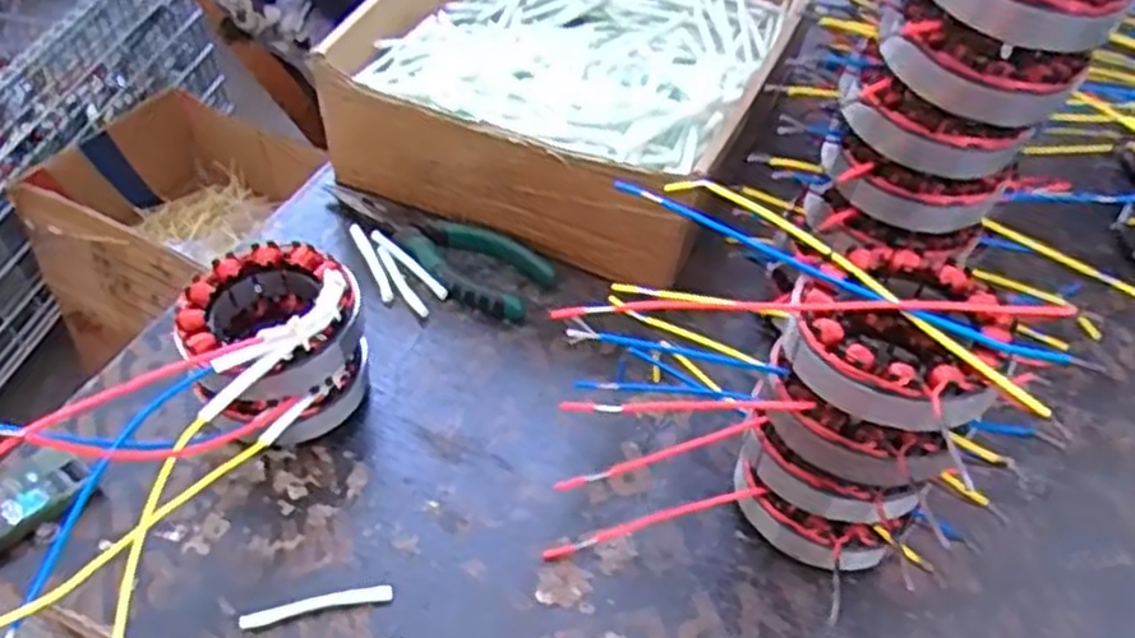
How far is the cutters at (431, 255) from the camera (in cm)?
55.2
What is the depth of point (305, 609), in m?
0.406
